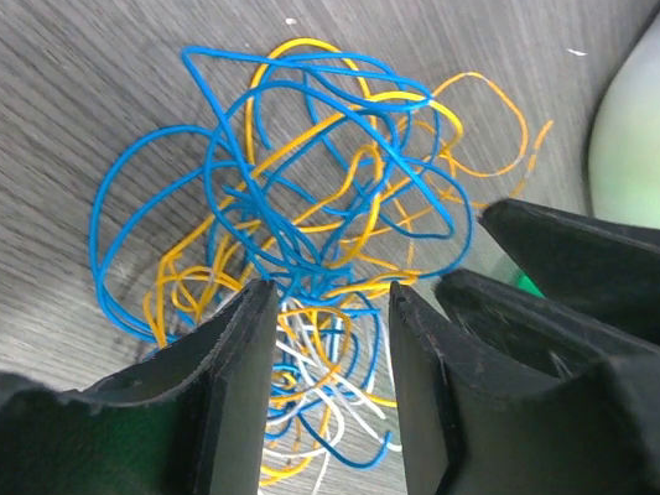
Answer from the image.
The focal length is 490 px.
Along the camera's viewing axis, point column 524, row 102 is 27.4 cm out.
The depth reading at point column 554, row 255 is 17.0 cm.
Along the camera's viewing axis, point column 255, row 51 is 15.7 cm out.
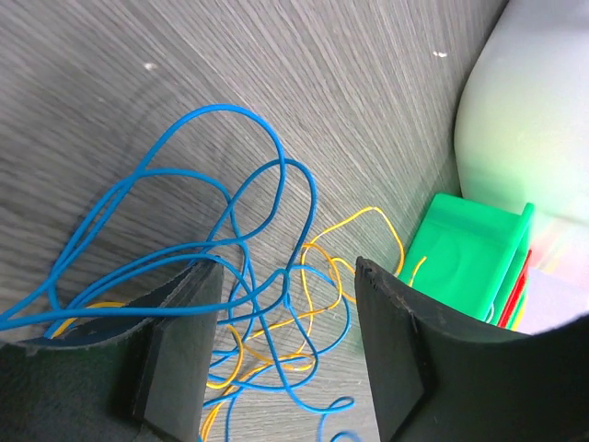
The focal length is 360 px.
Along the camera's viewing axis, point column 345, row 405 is 33.0 cm out.
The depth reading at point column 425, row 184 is 31.2 cm.
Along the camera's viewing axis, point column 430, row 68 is 25.1 cm out.
